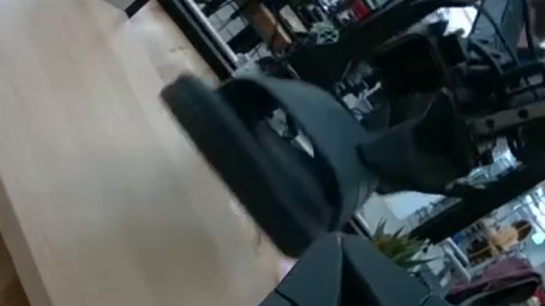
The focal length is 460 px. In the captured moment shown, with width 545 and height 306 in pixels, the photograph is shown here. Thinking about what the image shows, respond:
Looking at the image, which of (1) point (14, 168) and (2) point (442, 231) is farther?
(2) point (442, 231)

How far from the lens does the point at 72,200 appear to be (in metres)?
0.243

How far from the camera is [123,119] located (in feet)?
1.092

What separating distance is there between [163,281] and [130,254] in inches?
0.96

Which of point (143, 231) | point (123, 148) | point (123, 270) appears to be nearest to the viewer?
point (123, 270)

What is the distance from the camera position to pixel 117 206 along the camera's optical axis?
0.269 m

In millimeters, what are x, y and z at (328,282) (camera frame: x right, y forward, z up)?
(9, 76, -22)

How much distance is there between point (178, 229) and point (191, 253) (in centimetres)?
1.8

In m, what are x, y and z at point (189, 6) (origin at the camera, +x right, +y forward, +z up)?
(-0.138, 0.799, 0.247)

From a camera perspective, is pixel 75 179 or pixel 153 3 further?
pixel 153 3

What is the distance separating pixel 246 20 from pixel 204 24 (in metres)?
1.088

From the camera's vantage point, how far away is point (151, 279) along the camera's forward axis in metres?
0.255

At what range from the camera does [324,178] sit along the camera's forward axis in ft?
0.829

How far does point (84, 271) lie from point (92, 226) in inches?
1.19

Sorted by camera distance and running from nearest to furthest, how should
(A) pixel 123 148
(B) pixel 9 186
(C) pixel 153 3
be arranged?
(B) pixel 9 186 → (A) pixel 123 148 → (C) pixel 153 3

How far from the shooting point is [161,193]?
1.031 ft

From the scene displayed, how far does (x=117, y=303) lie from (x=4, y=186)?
75mm

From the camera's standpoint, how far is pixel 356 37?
2.259ft

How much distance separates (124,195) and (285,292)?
0.750 ft

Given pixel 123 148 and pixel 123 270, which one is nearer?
pixel 123 270

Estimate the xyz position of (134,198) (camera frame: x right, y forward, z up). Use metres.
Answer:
(-0.085, 0.288, -0.028)

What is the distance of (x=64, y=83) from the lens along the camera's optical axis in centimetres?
30.1

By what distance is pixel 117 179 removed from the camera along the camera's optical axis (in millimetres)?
285
